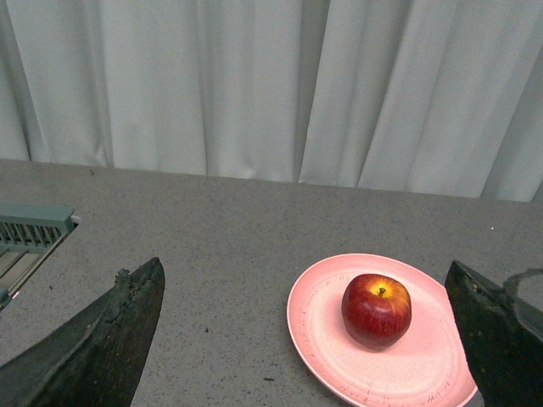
<question>Quick check: the apple @ (377, 309) wider than 3.8 centimeters?</question>
<answer>yes</answer>
<question>How far from the camera would you say the grey-green slatted rack @ (30, 233) is? Measure in cm. Round it.</question>
<answer>60 centimeters or so.</answer>
<question>The plate @ (322, 331) — depth? Measure in cm. Round it.</question>
<answer>Estimated at 41 centimeters.</answer>
<question>Quick one: depth of the apple @ (377, 309)? Measure in cm. Round it.</question>
<answer>It's 36 centimeters away.</answer>
